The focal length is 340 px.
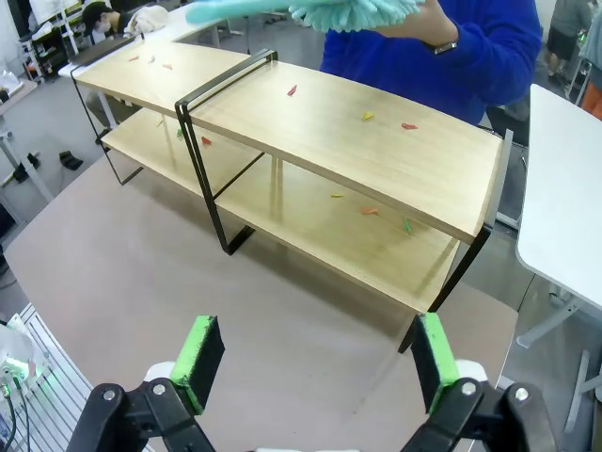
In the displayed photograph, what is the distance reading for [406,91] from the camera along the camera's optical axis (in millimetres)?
654

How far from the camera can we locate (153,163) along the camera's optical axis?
649mm

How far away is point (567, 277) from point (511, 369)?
768 mm

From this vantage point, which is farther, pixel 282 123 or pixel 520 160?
pixel 520 160

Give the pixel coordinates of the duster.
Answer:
(348, 10)

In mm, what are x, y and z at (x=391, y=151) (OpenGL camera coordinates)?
(104, 93, -374)

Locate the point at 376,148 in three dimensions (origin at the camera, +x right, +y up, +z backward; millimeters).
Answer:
(86, 96, -376)

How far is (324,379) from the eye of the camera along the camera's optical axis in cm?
54.4

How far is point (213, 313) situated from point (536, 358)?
140.3 cm

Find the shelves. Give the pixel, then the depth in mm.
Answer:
(357, 141), 384 mm

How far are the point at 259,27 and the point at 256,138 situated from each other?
396.5 cm

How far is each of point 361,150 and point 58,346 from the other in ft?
2.88

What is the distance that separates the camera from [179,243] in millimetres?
720

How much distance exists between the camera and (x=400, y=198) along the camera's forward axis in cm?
33.1

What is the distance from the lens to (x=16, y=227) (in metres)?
1.75

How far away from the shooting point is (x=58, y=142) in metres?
2.52

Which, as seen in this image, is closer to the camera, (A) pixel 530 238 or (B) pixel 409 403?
(B) pixel 409 403

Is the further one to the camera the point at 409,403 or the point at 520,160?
the point at 520,160

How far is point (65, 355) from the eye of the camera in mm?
691
